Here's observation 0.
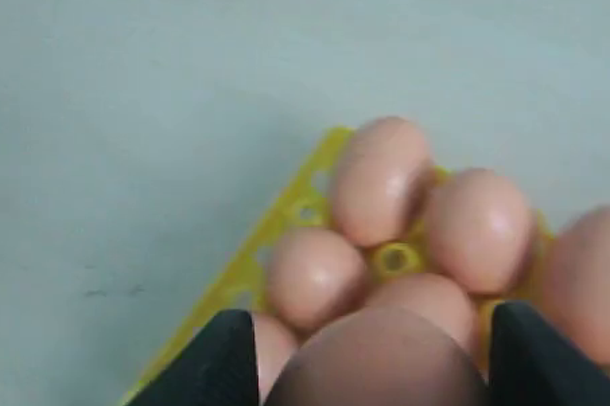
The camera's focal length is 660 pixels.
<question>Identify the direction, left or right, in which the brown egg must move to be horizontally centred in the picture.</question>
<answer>Left.</answer>
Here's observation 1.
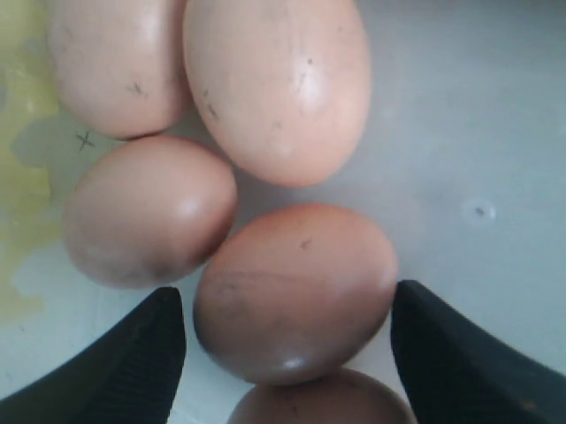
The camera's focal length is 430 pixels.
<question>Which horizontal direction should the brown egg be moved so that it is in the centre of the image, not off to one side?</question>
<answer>Right.</answer>
